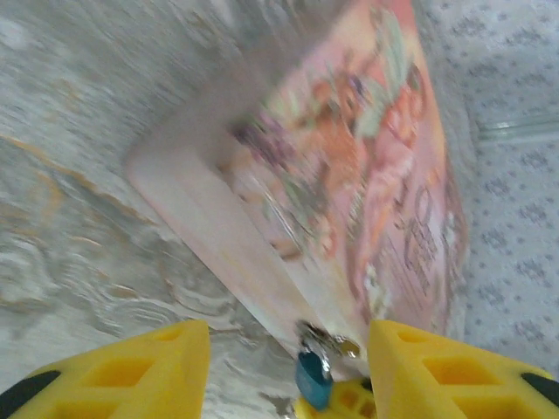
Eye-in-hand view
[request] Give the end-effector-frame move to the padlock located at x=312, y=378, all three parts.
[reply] Right by 0.013 meters; down by 0.088 meters; forward by 0.057 meters
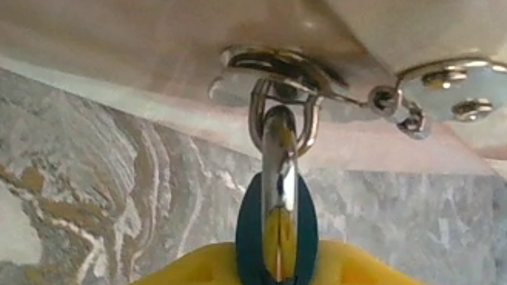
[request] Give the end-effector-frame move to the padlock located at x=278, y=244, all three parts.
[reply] Right by 0.000 meters; up by 0.017 meters; back by 0.009 meters
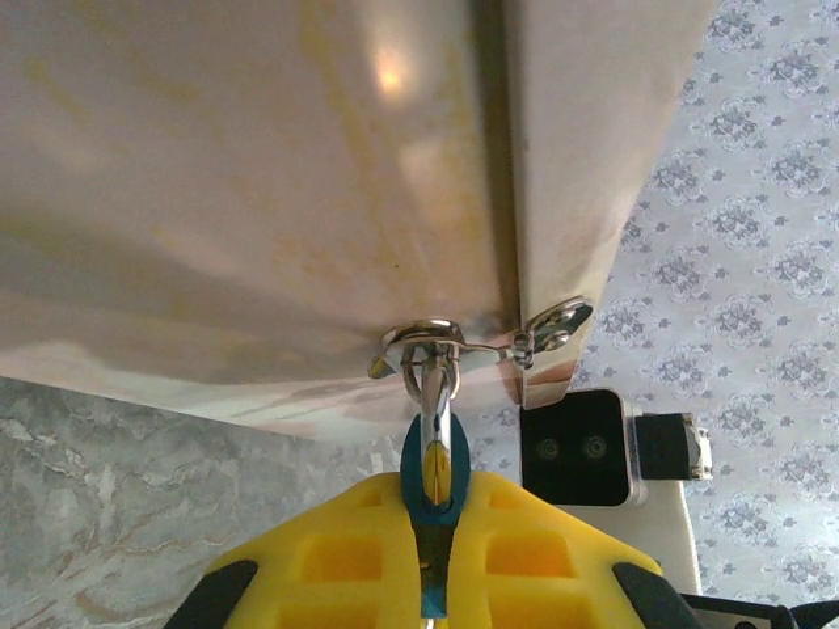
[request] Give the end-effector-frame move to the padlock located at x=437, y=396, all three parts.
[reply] Right by 0.000 meters; up by 0.025 meters; back by 0.001 meters
